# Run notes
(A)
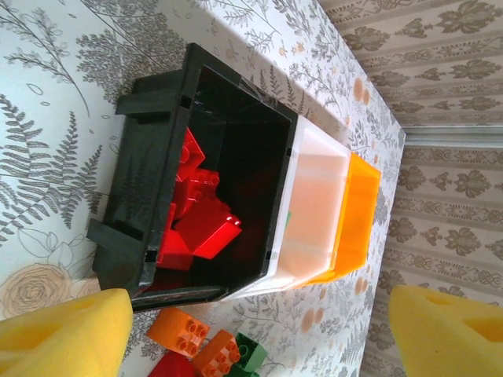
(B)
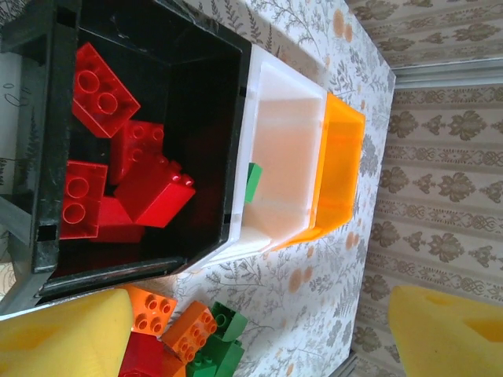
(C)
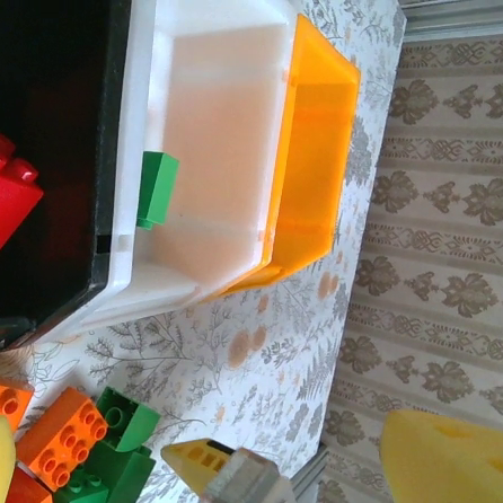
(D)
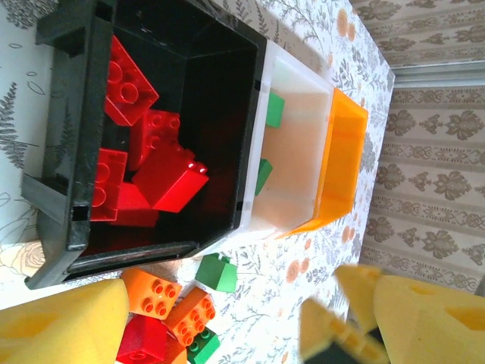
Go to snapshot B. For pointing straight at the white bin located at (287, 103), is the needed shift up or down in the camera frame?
up
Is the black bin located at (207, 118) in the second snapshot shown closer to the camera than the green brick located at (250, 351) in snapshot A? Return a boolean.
true
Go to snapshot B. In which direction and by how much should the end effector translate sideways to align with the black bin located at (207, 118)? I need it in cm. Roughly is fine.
left by 4 cm
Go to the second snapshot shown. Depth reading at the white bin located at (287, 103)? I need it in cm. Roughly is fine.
32 cm
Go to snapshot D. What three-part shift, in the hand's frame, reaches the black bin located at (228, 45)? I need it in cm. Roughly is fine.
left by 1 cm, up by 7 cm and forward by 16 cm
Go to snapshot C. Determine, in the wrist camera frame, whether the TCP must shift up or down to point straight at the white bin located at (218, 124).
up
